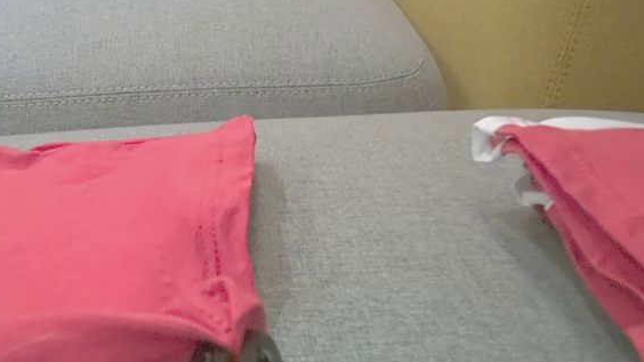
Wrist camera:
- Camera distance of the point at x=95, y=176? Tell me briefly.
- 23.7cm.
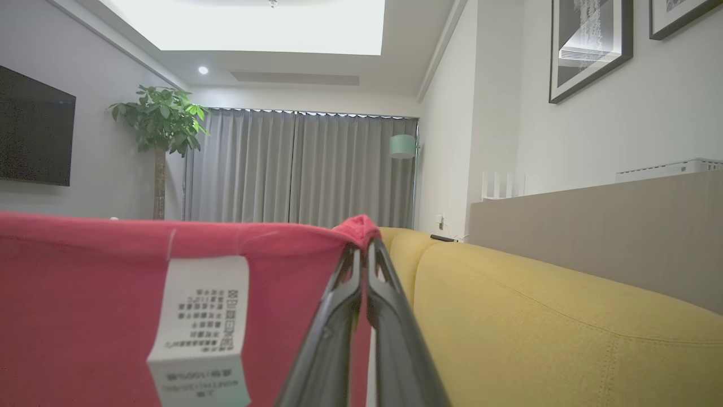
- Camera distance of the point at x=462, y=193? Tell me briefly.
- 168.0cm.
